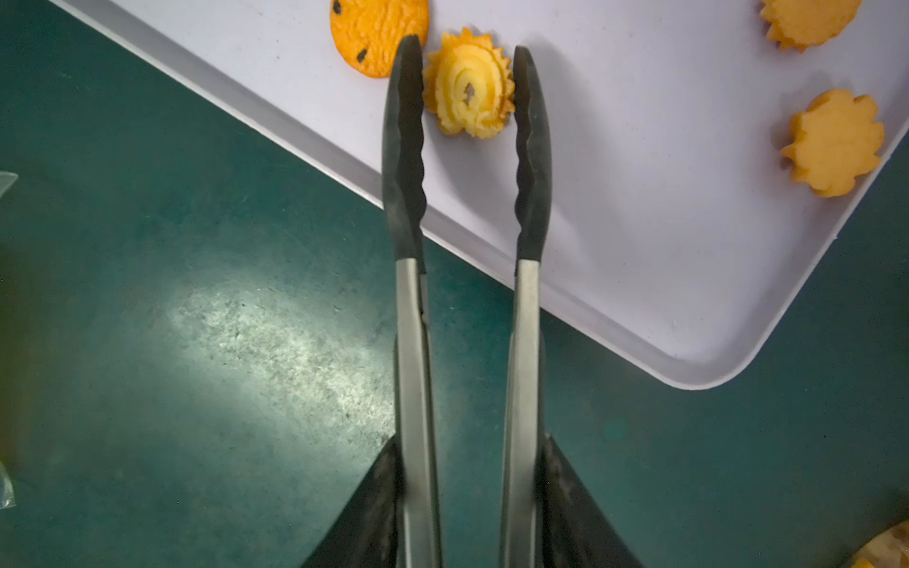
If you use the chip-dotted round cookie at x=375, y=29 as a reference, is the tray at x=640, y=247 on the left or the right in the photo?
right
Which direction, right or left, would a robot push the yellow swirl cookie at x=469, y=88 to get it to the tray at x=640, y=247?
right
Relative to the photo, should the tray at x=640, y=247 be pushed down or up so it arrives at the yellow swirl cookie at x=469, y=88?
up
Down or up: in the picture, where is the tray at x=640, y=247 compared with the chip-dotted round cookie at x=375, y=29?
down
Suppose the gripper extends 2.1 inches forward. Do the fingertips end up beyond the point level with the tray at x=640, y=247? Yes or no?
no
